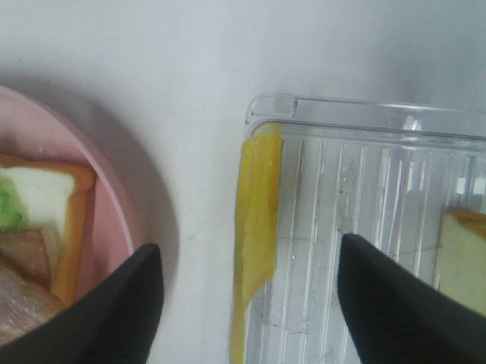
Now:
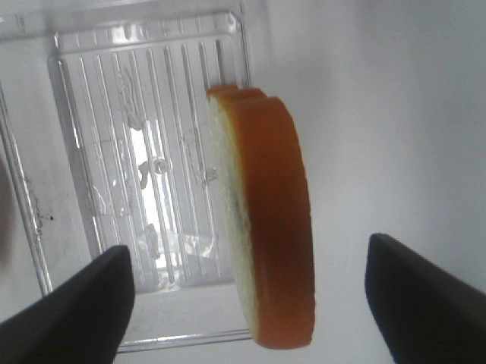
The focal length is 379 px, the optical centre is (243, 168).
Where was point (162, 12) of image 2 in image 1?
[415, 113]
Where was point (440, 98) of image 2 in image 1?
out of view
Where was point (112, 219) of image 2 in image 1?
[281, 333]
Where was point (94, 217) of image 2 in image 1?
[263, 325]
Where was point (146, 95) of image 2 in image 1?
[367, 200]
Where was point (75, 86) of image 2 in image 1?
[288, 171]
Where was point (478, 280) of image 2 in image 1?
out of view
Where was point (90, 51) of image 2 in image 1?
[318, 138]
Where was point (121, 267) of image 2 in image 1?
on the gripper
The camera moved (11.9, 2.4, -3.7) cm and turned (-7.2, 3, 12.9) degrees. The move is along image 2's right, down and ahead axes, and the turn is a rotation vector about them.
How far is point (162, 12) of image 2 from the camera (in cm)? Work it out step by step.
Match in image 1: (415, 113)
Lens distortion: small
With the camera's turn undone = (415, 113) rotated by (7.2, -3, -12.9) degrees = (375, 30)
Disparity in x = 375 - 162 = 213 px
Pixels from centre = 375 - 243 = 132 px
Depth = (focal length * move right - pixels from centre * move ahead) / disparity = (379 * 11.9 - 132 * (-3.7)) / 213 = (4510.1 - (-488.4)) / 213 = 4998.5 / 213 = 23.5 cm
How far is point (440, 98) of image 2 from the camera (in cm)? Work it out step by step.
Match in image 1: out of view, so can't triangulate
Estimated depth: about 24.8 cm
